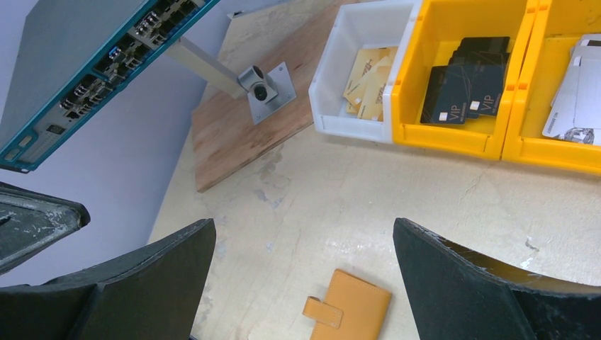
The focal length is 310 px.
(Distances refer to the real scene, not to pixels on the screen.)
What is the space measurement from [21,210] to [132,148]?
1.854 ft

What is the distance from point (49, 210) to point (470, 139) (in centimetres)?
36.6

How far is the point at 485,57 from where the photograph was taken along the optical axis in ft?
1.250

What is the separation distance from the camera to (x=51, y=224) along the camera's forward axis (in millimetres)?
173

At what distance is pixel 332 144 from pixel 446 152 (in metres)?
0.172

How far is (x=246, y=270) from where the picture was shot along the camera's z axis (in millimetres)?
499

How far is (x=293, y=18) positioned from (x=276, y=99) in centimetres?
21.4

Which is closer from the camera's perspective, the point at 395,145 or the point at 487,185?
the point at 487,185

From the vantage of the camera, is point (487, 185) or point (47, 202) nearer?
point (47, 202)

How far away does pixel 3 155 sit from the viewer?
37.6cm

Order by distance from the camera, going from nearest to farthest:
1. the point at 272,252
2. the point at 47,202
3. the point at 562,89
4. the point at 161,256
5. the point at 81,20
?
the point at 161,256, the point at 47,202, the point at 562,89, the point at 81,20, the point at 272,252

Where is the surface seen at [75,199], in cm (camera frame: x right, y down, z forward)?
(-45.9, 5.0, 60.5)

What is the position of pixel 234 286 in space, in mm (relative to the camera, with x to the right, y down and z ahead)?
(-118, 184, 503)

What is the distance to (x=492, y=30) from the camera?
1.238 feet

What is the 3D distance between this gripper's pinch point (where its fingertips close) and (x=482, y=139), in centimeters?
26.6

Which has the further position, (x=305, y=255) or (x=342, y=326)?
(x=305, y=255)

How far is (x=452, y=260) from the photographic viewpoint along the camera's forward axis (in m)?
0.090

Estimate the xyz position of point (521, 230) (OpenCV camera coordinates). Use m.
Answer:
(0.227, 0.059, 0.320)

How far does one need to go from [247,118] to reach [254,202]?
17.5 cm

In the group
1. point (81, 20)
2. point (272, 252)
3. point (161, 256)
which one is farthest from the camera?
point (272, 252)

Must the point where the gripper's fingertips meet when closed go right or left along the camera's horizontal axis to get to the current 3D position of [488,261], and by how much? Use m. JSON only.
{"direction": "right", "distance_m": 0.057}

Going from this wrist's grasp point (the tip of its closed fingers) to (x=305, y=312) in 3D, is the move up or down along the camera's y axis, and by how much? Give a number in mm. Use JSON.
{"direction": "down", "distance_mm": 145}

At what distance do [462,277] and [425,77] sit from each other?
14.86 inches

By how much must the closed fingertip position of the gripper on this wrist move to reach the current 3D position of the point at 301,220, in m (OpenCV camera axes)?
(-0.005, 0.045, 0.327)

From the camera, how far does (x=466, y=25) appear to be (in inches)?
15.12

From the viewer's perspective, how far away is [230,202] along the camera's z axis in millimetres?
573

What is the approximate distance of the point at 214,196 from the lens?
0.604 meters
